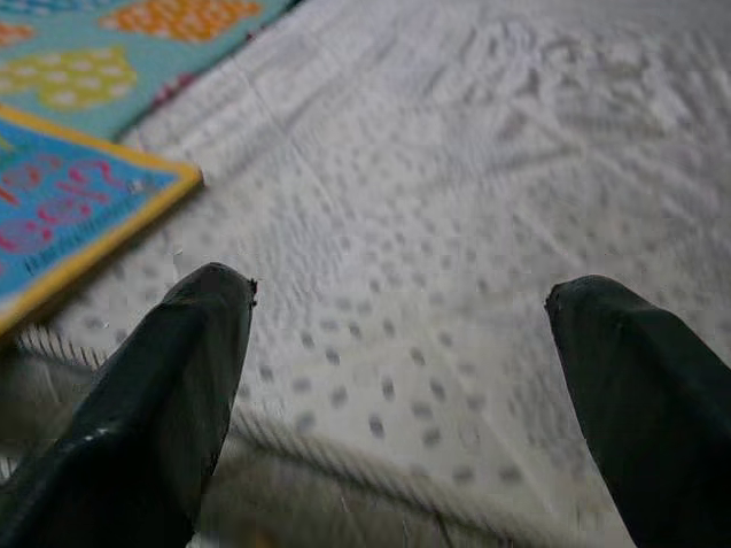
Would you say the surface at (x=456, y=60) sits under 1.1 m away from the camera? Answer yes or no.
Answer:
yes
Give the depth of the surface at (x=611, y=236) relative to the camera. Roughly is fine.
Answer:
0.29 m
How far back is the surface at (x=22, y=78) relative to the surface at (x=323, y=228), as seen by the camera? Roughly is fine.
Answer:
0.11 m
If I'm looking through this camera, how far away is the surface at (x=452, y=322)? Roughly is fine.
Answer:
0.23 m
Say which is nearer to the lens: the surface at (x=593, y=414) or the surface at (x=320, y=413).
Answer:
the surface at (x=593, y=414)
